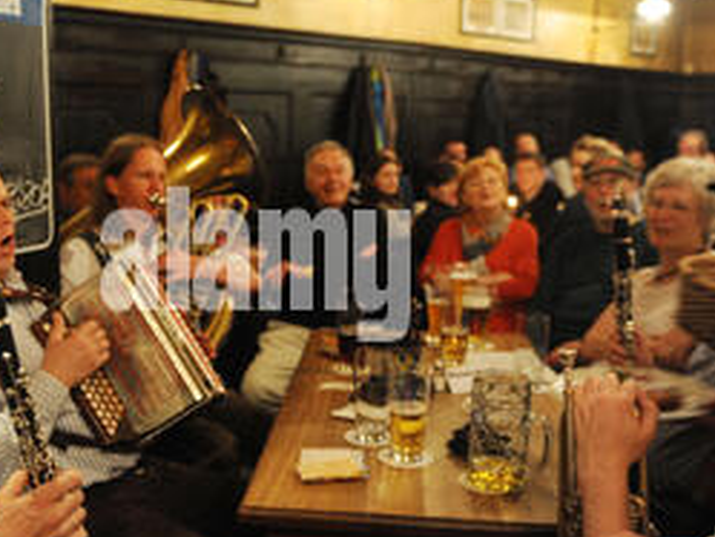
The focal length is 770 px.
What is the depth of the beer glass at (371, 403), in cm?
216.6
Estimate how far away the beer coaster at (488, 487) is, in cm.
181.8
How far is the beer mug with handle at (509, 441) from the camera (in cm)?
181.5
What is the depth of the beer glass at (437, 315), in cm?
283.7
